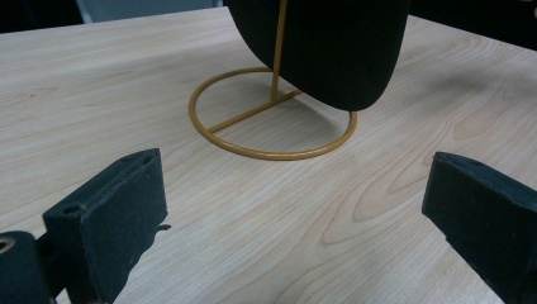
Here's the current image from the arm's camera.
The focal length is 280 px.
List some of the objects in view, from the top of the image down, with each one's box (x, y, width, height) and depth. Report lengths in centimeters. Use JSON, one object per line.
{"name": "gold wire stand", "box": [189, 0, 168, 161], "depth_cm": 22.2}
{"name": "black hat", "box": [228, 0, 182, 111], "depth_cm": 19.0}

